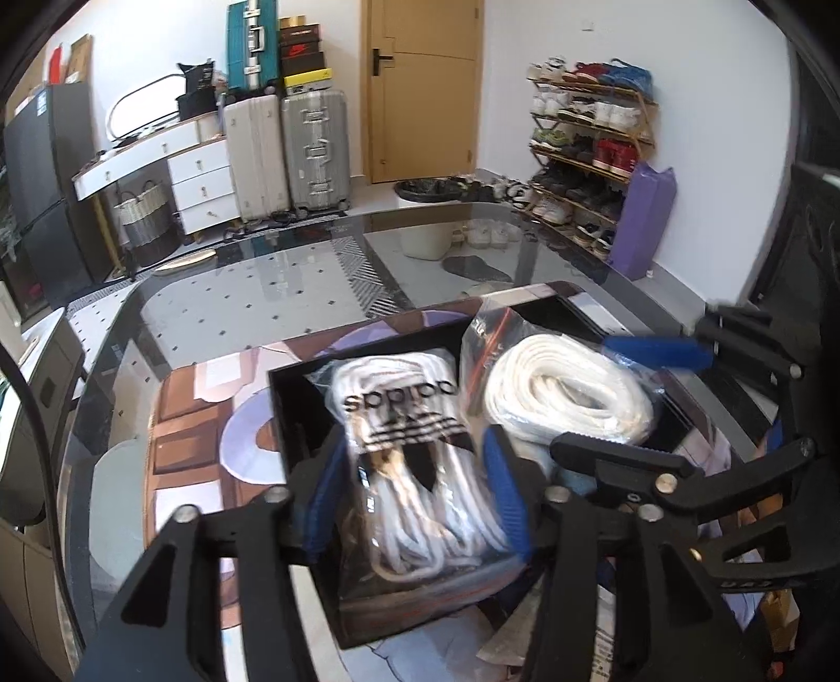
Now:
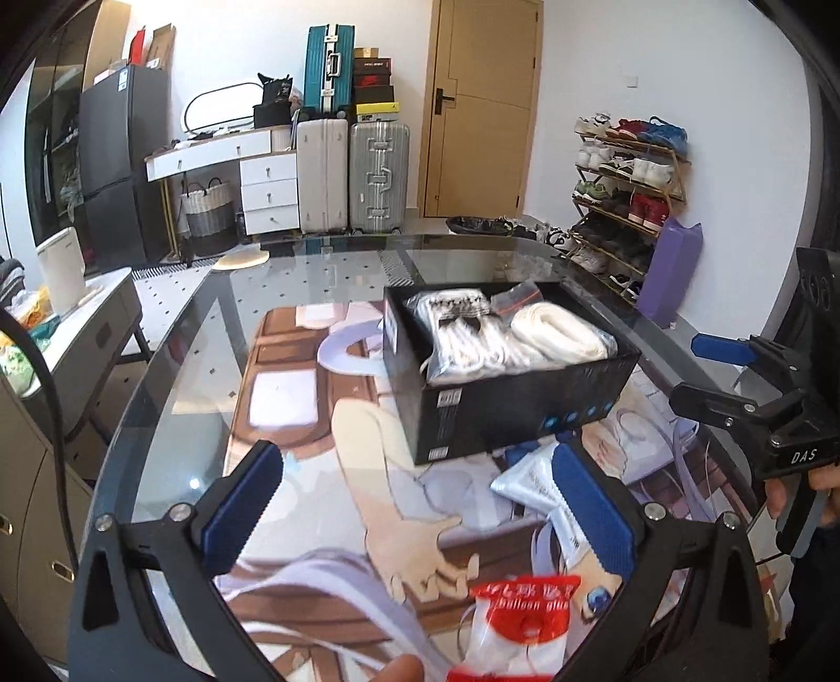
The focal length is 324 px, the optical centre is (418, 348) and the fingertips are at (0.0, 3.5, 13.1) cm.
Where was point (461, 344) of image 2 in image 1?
[400, 524]
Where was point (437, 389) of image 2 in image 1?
[352, 620]
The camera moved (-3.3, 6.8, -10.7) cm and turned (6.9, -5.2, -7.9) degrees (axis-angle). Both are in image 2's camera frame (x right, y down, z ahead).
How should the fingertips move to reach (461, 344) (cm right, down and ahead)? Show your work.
Same point in image 1: (400, 524)
Lens distortion: large, but it has little effect on this depth
With the camera's turn undone = (400, 524) rotated by (-6.9, 5.2, 7.9) degrees = (401, 575)
Disparity in y = 575 − 344 = 231 px
Pixels from centre = 575 − 348 = 227 px
Depth = (focal length × move down − pixels from centre × move ahead) ÷ disparity = (324 × 6.8 − 227 × (-10.7)) ÷ 231 = (2203.2 − (-2428.9)) ÷ 231 = 4632.1 ÷ 231 = 20.1 cm
Right of the camera = (x − centre x) × depth ÷ focal length = (461 − 418) × 20.1 ÷ 324 = 2.7 cm
Down from the camera = (y − centre y) × depth ÷ focal length = (344 − 348) × 20.1 ÷ 324 = -0.2 cm
From the fingertips = (right, down, depth) − fingertips = (2.7, -0.2, 20.1) − (0.0, 3.5, 13.1) = (2.7, -3.7, 7.0) cm
Between the fingers? no
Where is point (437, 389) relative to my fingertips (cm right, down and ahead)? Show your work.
Same point in image 1: (352, 620)
Lens distortion: too large to triangulate
Depth by eye ≈ 16.4 cm
Right of the camera = (x − centre x) × depth ÷ focal length = (437 − 418) × 16.4 ÷ 324 = 1.0 cm
Down from the camera = (y − centre y) × depth ÷ focal length = (389 − 348) × 16.4 ÷ 324 = 2.1 cm
From the fingertips = (right, down, depth) − fingertips = (1.0, 2.1, 16.4) − (0.0, 3.5, 13.1) = (1.0, -1.4, 3.3) cm
Between the fingers? no
